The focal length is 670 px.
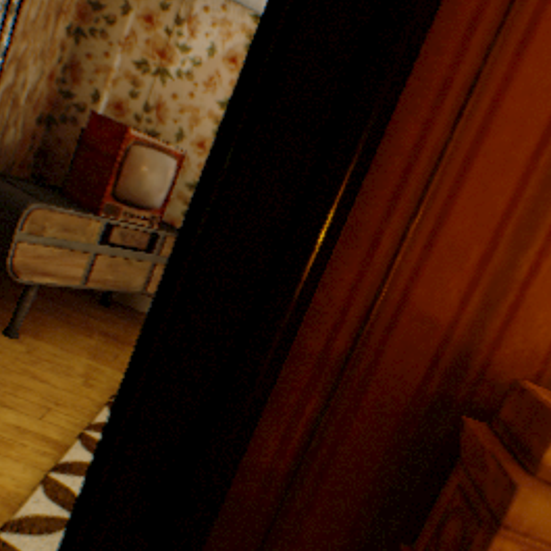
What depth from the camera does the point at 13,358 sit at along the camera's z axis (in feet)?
14.6

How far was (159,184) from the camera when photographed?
17.8ft

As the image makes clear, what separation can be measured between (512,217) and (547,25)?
0.85 feet

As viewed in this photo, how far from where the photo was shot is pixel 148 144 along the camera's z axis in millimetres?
5252

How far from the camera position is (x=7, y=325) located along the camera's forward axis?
4989 millimetres

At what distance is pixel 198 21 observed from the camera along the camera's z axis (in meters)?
6.49

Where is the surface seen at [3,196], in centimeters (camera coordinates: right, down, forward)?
(-173, -46, 463)

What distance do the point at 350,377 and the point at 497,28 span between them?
1.74 ft

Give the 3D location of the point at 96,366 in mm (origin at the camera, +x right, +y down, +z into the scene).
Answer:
(-1256, 693, 4870)

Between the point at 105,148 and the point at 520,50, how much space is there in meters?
4.50

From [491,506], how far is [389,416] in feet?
0.87

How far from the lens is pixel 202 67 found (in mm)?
6532

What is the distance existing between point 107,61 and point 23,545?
495 centimetres

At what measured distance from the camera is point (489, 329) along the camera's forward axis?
38.8 inches

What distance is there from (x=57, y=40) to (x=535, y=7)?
584 centimetres

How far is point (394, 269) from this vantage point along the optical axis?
0.98 metres

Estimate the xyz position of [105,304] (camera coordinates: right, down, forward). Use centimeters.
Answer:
(-157, 33, 647)

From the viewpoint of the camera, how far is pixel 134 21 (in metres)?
6.51
